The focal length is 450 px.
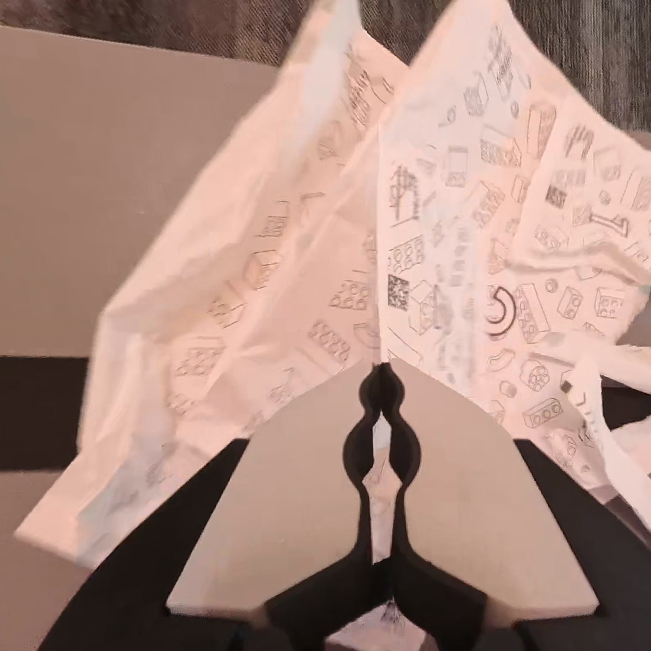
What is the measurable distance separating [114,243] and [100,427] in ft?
0.287

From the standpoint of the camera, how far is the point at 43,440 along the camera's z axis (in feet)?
0.651

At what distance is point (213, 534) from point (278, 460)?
0.020 meters

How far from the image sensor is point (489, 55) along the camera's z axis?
22.7 cm

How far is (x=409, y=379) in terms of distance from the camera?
11.2 centimetres

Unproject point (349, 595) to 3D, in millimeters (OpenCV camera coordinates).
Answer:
(4, 43, 65)

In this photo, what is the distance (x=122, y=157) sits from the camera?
0.741ft

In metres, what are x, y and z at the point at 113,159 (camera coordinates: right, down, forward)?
(-0.089, -0.068, 0.225)

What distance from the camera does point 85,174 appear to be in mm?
223

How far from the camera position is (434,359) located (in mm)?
193

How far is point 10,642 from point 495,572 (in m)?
0.214

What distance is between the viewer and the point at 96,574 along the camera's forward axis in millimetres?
68

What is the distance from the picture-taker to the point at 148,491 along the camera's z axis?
174 mm
